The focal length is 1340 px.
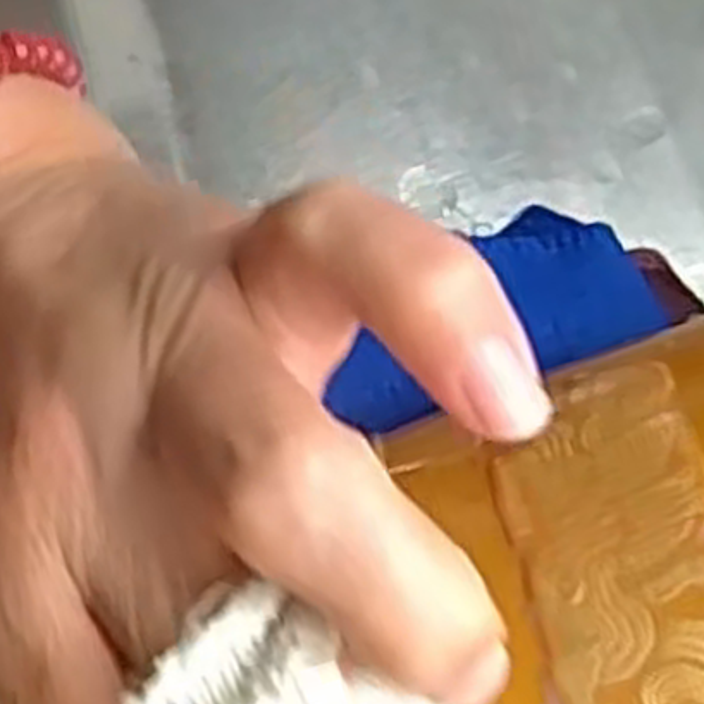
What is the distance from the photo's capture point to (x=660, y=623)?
200 millimetres

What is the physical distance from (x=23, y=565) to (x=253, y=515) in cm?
3.9

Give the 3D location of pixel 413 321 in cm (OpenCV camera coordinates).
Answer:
(0.7, -0.4, 16.3)

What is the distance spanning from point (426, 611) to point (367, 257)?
42mm

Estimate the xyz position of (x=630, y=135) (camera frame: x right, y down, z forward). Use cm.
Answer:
(7.3, -5.7, 35.5)

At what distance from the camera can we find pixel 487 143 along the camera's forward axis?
347 mm

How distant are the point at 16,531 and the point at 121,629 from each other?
0.74 inches

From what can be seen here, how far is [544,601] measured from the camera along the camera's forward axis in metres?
0.204

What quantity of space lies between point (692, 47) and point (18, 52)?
0.204 m

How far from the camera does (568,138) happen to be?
35.2cm

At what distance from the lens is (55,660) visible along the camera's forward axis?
0.577ft

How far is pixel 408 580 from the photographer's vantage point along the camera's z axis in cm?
15.9

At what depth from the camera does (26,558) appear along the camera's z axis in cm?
17.7

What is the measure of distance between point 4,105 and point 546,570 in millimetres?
118

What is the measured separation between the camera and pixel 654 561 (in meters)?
0.202

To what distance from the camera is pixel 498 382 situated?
0.163 m

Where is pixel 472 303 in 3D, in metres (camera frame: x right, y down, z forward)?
(0.014, -0.006, 0.162)

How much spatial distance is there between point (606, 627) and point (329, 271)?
71 millimetres
